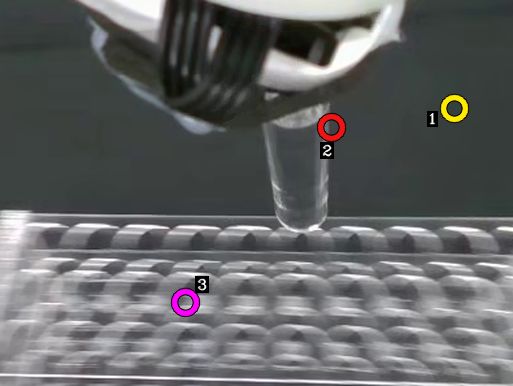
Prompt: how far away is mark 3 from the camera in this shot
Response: Close to 41.9 cm.

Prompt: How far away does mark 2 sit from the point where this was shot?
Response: Depth: 49.0 cm.

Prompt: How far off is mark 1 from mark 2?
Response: Just about 7.7 cm.

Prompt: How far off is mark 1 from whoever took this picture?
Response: Maybe 49.7 cm.

